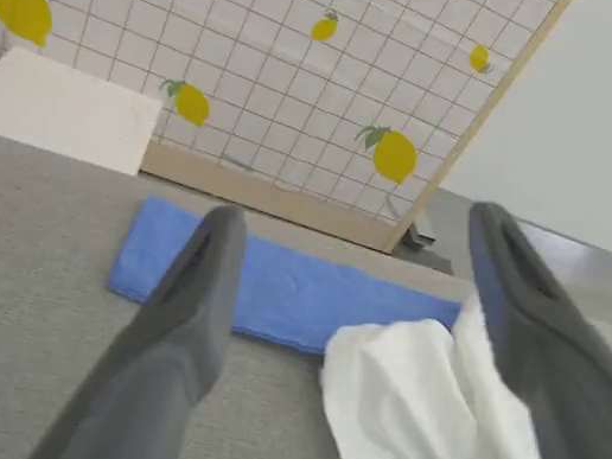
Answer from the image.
**between the garment at column 408, row 393 and pixel column 339, row 77 which is further from camera**
pixel column 339, row 77

**between pixel column 382, row 11 and pixel column 171, row 222 which is further from camera**
pixel column 382, row 11

**between pixel column 451, row 24 and pixel column 547, row 221 which is further from camera**
pixel column 547, row 221

**between pixel column 373, row 193 and pixel column 24, row 77 which is further from camera**
pixel column 373, row 193

**Length of the straight line joining pixel column 547, row 221 and the garment at column 408, row 393?**
approx. 112.4 centimeters

